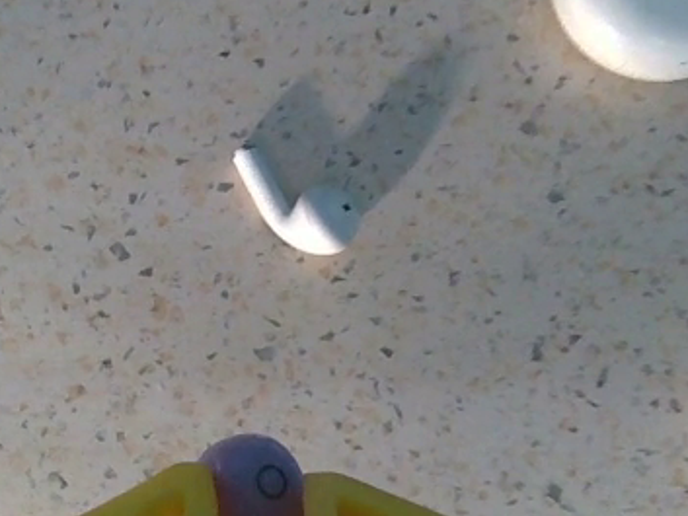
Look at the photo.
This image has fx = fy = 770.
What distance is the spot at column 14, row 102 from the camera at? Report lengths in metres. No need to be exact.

0.17 m

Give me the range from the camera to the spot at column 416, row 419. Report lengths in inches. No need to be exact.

7 in

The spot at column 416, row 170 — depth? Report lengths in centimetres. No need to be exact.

18 cm

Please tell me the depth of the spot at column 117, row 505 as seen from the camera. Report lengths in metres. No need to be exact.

0.08 m

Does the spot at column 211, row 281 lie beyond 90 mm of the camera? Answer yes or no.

Yes

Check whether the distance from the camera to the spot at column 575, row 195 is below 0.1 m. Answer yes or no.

No

